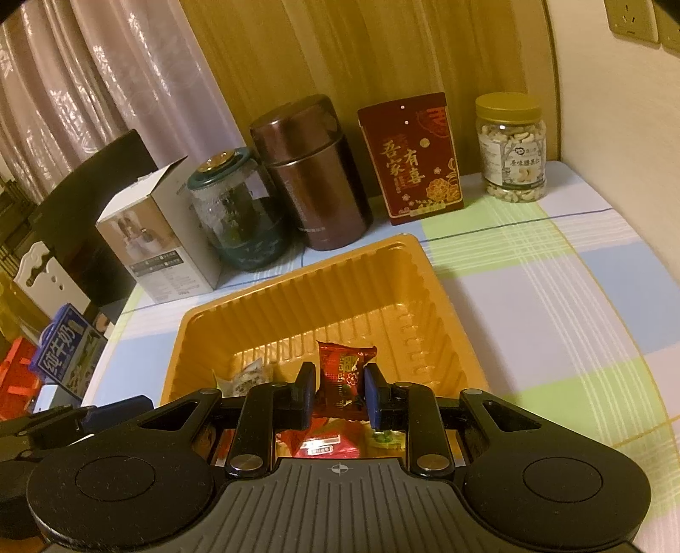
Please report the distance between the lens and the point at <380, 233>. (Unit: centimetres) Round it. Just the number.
44

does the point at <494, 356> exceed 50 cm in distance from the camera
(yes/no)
no

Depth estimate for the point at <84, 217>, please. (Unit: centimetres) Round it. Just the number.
57

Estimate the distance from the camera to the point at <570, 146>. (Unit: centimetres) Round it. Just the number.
38

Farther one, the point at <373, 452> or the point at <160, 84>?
point at <160, 84>

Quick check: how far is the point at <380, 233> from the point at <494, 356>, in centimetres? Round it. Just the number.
24

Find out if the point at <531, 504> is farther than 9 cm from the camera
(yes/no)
no

